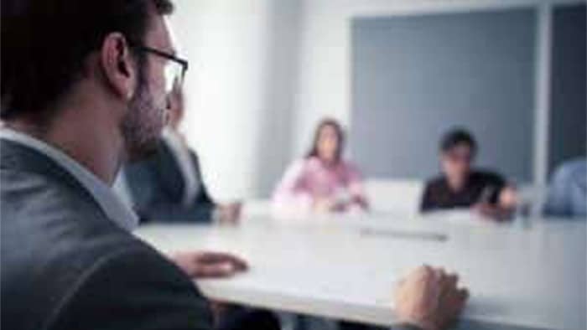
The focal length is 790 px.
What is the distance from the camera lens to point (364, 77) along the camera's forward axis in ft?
13.0

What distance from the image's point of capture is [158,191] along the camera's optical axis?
2.13 metres

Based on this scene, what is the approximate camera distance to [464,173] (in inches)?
134

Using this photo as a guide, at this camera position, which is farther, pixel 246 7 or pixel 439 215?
pixel 439 215

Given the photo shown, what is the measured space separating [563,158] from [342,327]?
105 inches

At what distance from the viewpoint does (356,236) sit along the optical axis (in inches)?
80.4

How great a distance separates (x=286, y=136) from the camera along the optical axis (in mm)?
3184

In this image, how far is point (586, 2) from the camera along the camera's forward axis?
3.72 m

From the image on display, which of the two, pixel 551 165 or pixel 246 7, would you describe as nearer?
pixel 246 7

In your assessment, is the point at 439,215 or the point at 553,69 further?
the point at 553,69

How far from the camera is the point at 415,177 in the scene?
406cm

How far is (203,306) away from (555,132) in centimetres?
348

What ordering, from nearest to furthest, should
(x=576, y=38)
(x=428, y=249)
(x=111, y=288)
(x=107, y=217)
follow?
(x=111, y=288) < (x=107, y=217) < (x=428, y=249) < (x=576, y=38)

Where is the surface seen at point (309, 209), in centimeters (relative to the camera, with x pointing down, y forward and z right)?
(17, 296, 6)

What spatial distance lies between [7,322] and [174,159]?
1516 mm

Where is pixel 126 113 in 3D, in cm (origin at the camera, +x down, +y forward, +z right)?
(-5, 76, -16)

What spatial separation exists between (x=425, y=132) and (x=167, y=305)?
3537mm

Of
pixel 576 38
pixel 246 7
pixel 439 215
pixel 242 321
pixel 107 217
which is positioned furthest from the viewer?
pixel 576 38

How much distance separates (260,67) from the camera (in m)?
2.63

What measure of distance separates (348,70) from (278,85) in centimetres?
91

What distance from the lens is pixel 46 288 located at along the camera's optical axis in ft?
1.91

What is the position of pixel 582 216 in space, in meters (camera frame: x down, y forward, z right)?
(0.18, 2.82, 1.03)

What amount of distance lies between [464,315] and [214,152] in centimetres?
124
